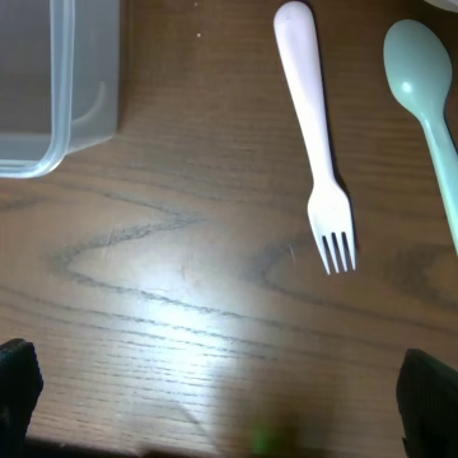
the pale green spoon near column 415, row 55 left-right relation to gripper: Right.
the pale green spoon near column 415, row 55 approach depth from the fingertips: 0.173 m.
